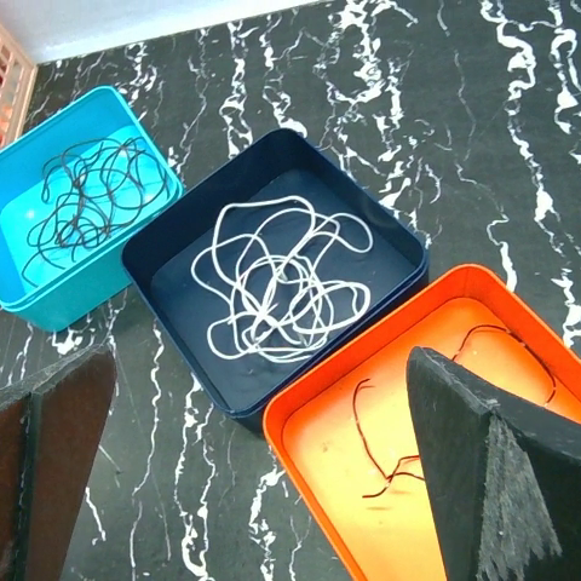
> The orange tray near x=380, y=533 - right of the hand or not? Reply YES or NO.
YES
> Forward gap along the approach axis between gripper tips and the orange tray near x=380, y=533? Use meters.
0.019m
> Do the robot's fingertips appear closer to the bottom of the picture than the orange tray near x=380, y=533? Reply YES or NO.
NO
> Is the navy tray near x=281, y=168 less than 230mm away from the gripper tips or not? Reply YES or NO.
NO
